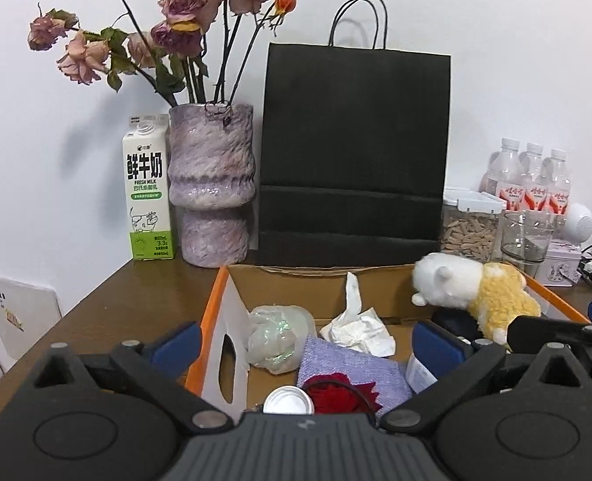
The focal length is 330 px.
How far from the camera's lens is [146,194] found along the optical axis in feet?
1.58

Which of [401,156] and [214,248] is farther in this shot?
[214,248]

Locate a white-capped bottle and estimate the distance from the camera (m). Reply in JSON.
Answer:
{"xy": [288, 401], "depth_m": 0.185}

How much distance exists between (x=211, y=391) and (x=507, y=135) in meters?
0.61

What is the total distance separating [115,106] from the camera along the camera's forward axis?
1.758 feet

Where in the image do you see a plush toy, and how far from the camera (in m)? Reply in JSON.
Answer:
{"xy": [474, 295], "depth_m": 0.276}

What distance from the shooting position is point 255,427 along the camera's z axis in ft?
0.18

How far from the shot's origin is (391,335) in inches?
13.16

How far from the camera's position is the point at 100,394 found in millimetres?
59

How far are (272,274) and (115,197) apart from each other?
17.55 inches

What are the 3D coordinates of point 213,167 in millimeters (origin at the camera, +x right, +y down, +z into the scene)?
(-112, -99, 431)

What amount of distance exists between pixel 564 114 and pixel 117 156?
895 millimetres

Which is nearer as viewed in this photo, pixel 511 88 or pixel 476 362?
pixel 476 362

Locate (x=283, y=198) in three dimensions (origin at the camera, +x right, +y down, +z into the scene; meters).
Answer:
(-0.017, -0.057, 0.450)

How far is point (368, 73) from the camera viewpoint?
39.6 centimetres

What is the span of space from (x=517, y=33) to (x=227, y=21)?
0.52 m

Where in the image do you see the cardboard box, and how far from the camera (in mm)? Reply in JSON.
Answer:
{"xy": [213, 299], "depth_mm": 258}

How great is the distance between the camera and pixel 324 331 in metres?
0.32

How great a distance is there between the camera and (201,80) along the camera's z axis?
39.1cm

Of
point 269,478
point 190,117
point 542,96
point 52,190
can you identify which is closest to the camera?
point 269,478
